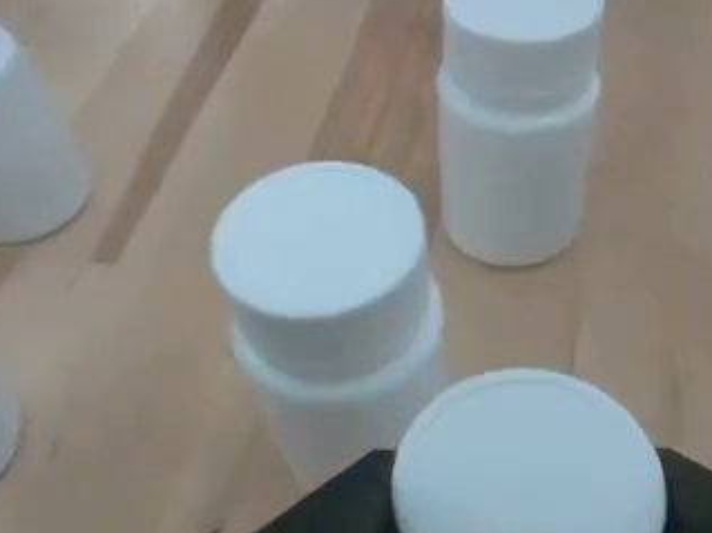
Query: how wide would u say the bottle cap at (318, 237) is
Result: 35 millimeters
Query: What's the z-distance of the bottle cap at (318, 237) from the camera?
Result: 120 millimeters
